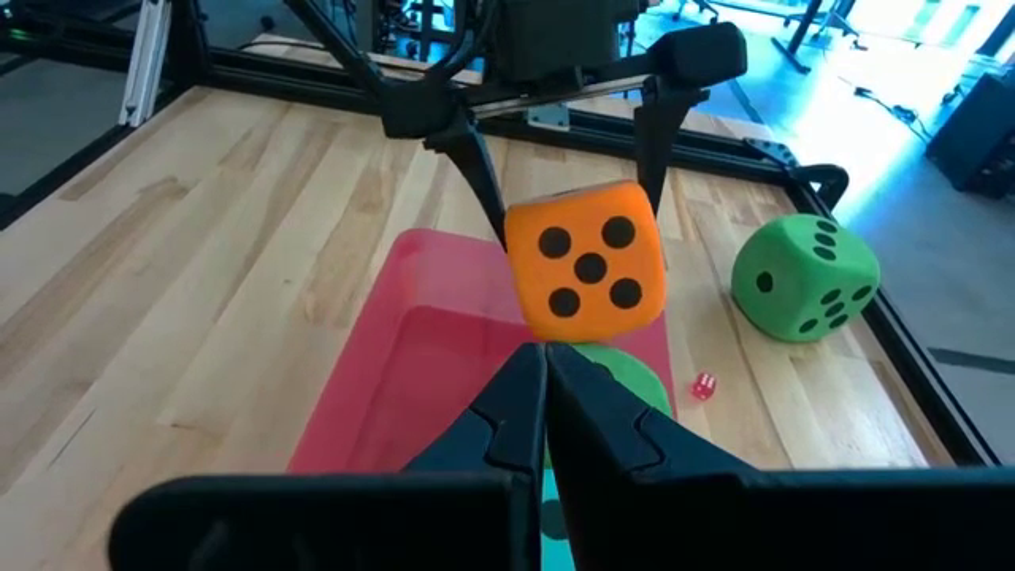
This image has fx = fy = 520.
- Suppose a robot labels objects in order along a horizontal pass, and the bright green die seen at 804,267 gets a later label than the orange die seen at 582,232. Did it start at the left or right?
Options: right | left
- left
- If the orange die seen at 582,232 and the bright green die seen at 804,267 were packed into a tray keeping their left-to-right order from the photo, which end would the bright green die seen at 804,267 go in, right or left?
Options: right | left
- right
